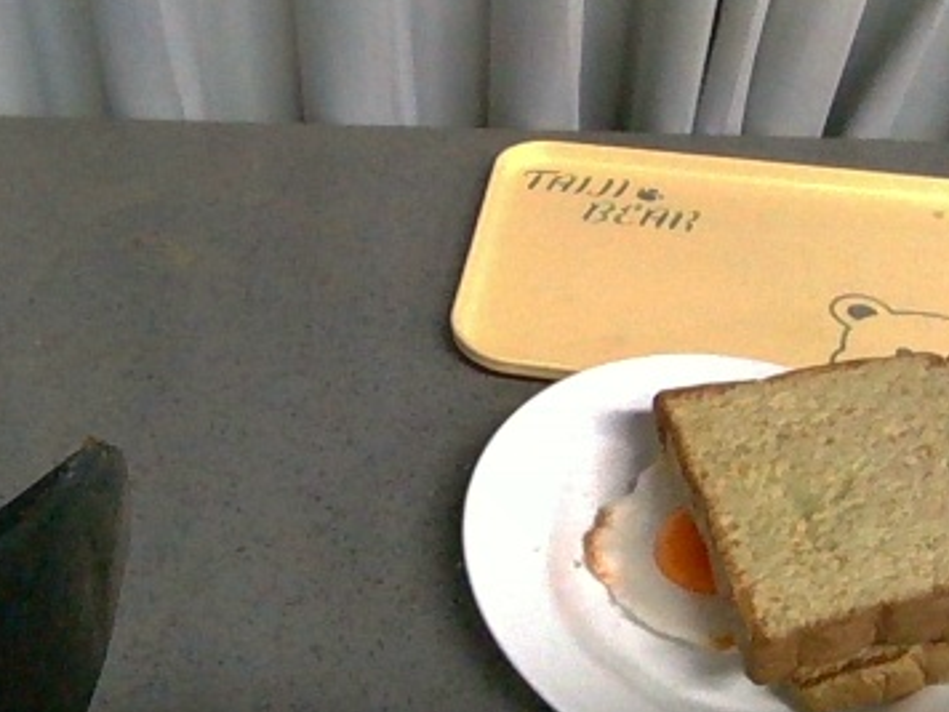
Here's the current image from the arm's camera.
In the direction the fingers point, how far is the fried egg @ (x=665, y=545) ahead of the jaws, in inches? 8 inches from the fingertips.
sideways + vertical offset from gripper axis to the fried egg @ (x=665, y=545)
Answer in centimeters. Move 7 centimeters to the right and 22 centimeters down.
